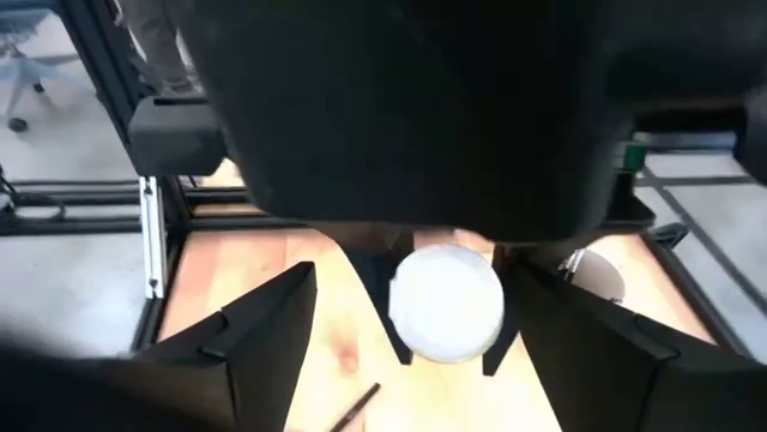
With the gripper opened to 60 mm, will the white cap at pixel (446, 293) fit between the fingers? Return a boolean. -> true
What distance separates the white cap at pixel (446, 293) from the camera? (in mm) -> about 95 mm
